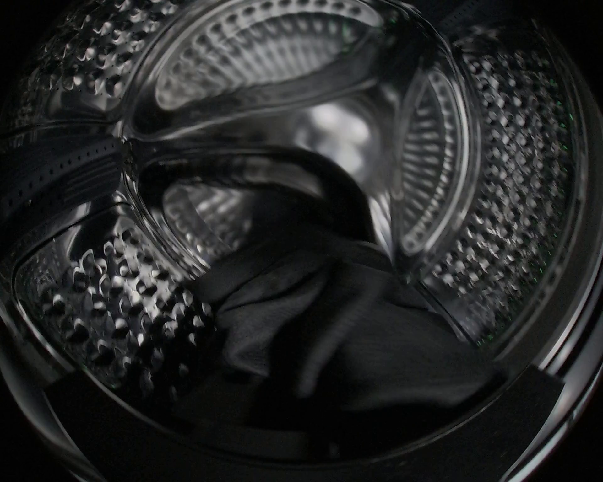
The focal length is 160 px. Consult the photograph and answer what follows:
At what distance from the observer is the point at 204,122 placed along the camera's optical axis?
115 millimetres

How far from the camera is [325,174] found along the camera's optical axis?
0.461ft

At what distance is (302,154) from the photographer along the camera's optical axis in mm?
130

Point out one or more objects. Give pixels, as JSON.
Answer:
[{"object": "dark garment", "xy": [327, 340]}, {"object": "drum", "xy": [503, 156]}]

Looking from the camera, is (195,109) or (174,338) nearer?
(195,109)

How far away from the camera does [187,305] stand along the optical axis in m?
0.174

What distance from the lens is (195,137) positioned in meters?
0.122

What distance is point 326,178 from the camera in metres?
0.143

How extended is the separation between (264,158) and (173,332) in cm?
20.8

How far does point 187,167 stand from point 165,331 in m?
0.177

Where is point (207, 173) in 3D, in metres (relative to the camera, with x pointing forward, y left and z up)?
(0.142, 0.093, 0.066)

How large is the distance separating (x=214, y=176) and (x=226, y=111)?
6.3 centimetres

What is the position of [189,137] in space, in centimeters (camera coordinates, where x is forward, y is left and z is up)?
(12.2, 10.8, 9.9)

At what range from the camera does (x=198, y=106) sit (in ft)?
0.351

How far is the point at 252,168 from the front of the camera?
0.138m

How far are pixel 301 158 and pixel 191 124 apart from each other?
0.369 ft
